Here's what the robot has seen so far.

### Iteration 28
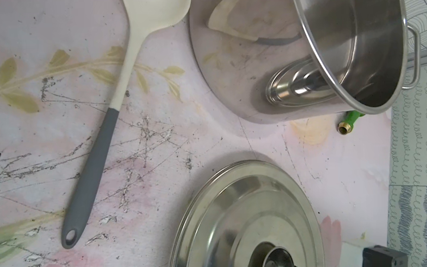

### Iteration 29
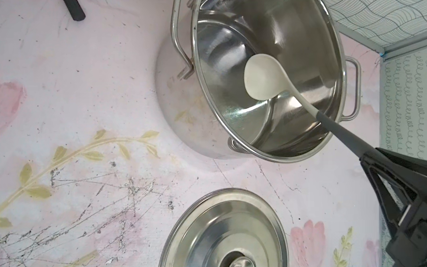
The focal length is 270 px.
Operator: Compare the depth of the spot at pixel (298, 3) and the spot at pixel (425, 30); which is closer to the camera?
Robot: the spot at pixel (298, 3)
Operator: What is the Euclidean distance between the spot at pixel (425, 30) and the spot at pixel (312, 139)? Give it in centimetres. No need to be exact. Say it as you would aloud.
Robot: fifty-eight centimetres
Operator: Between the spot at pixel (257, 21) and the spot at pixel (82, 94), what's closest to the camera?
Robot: the spot at pixel (82, 94)
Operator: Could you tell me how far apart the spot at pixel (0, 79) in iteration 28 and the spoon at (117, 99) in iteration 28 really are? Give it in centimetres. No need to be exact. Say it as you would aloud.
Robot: ten centimetres
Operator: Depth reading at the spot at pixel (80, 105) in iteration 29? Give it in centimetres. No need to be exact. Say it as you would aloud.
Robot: thirty-nine centimetres
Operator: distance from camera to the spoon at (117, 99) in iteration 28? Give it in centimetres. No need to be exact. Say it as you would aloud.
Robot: twenty-nine centimetres
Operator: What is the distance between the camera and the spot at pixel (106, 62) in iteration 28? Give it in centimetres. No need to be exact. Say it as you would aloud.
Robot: thirty centimetres
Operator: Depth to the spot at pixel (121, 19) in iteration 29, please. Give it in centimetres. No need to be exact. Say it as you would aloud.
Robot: forty-three centimetres
